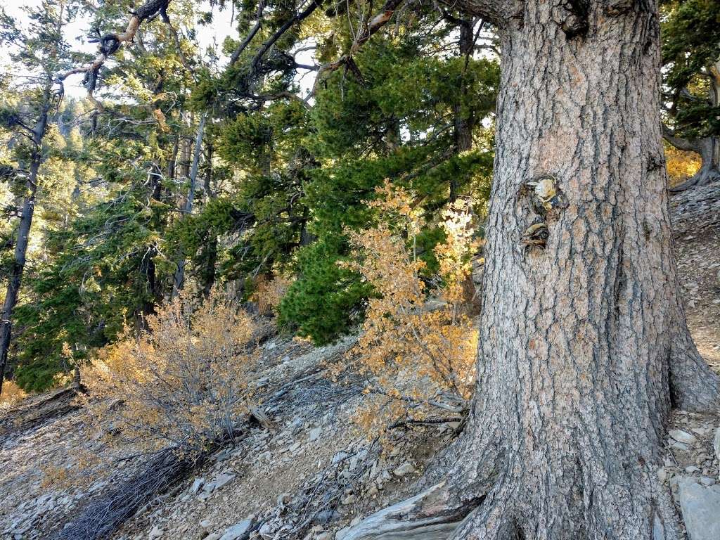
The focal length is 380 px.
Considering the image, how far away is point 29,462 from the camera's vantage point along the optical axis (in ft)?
24.1

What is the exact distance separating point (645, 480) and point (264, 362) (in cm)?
782

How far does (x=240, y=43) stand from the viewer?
29.2 feet

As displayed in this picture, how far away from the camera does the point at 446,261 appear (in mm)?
3119

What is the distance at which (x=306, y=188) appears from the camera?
618cm

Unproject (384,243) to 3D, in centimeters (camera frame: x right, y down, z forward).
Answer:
(20, -22, 314)

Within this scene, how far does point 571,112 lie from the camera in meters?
1.88

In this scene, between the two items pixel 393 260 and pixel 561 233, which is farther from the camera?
pixel 393 260

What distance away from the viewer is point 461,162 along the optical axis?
16.4 feet

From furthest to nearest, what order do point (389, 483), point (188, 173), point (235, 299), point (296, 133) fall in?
point (188, 173) > point (235, 299) > point (296, 133) > point (389, 483)

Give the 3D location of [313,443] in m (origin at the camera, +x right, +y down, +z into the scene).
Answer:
(-0.49, 1.83, 4.05)

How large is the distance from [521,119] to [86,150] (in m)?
13.8

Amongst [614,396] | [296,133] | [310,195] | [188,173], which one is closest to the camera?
[614,396]

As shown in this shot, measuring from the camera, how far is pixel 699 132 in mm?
6223

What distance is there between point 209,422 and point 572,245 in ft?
14.9

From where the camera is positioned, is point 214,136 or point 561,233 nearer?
point 561,233

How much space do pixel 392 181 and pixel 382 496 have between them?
3.88 metres

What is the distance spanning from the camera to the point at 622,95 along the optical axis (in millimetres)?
1862

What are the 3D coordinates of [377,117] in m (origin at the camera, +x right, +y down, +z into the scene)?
(0.26, -2.31, 5.82)

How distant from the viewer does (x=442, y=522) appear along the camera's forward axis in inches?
78.7

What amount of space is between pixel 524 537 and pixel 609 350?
3.13ft

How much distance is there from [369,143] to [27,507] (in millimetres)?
7312
